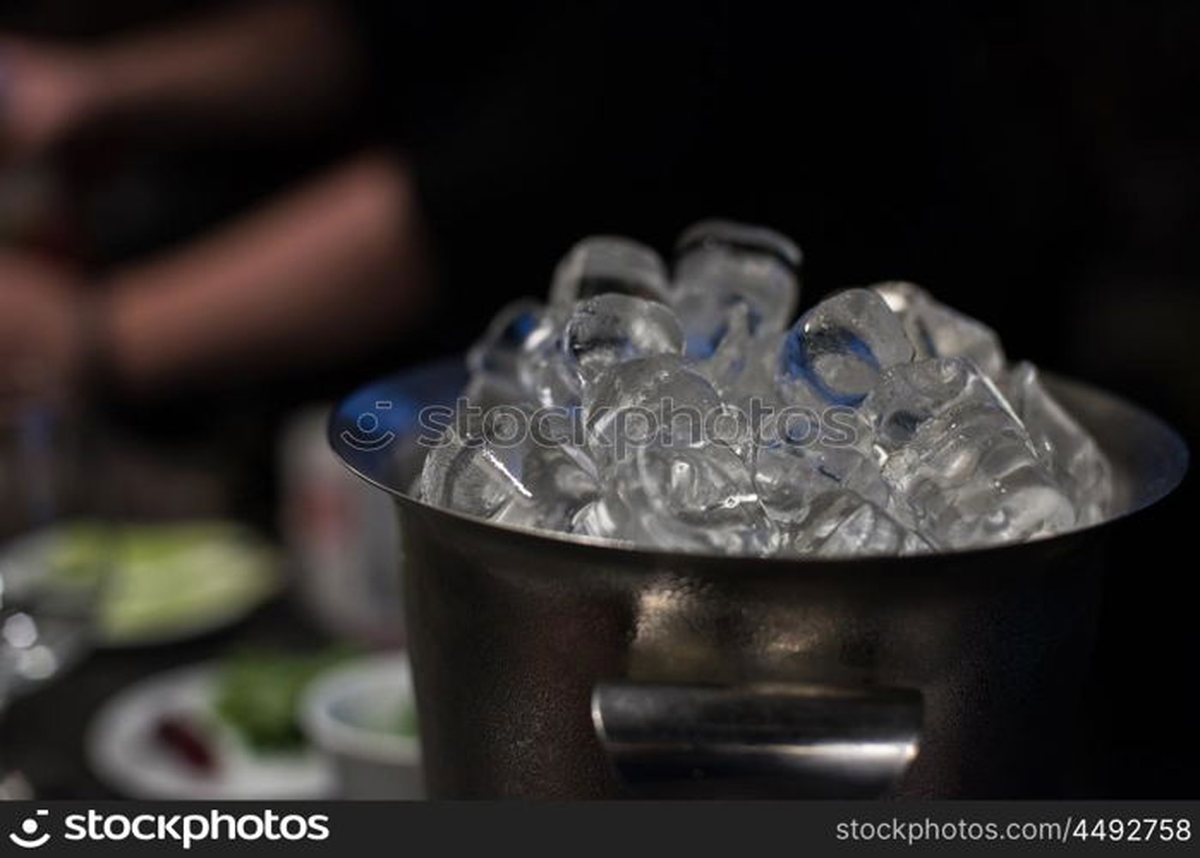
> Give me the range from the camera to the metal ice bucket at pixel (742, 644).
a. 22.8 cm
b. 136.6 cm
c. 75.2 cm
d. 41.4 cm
d. 41.4 cm
